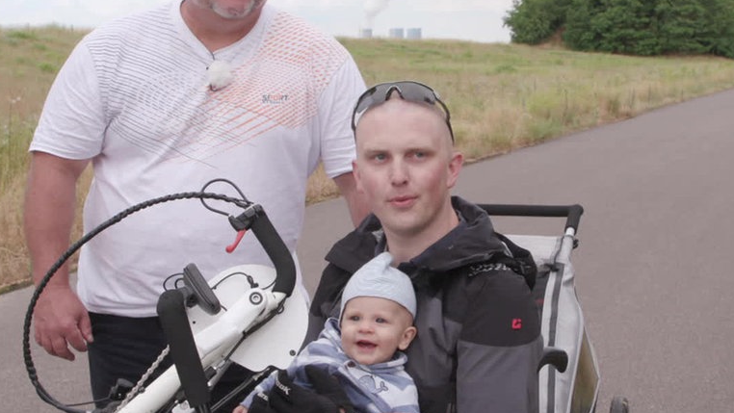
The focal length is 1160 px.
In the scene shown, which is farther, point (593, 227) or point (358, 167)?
point (593, 227)

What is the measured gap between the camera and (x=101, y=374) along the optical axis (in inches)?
135

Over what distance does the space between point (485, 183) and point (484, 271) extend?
422 inches

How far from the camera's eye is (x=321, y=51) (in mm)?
3392

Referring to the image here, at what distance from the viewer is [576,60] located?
72648 millimetres

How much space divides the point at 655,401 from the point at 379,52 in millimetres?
60926

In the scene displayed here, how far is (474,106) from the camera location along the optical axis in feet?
72.7

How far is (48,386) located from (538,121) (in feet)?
46.1

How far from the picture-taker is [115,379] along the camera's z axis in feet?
11.1

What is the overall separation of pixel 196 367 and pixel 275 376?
0.45m

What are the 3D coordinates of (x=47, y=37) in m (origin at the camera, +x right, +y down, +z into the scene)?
(-14.54, -7.72, 53.34)

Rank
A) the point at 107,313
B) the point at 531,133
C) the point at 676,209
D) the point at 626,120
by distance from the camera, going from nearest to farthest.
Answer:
the point at 107,313 < the point at 676,209 < the point at 531,133 < the point at 626,120

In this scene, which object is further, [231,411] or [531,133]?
[531,133]

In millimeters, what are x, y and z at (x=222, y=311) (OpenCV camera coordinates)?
(-289, 209, 2323)

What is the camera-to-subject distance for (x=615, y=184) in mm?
13238

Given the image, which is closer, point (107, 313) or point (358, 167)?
point (358, 167)

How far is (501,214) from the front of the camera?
366 cm

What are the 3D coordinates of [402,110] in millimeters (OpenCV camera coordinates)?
(80, -219, 2640)

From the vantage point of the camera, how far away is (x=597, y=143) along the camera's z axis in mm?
17973

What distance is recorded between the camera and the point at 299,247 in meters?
9.04

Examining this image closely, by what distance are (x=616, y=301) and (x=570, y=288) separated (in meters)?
4.52

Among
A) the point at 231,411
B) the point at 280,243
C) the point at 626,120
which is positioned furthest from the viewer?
the point at 626,120

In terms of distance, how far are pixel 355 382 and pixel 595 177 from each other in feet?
38.2
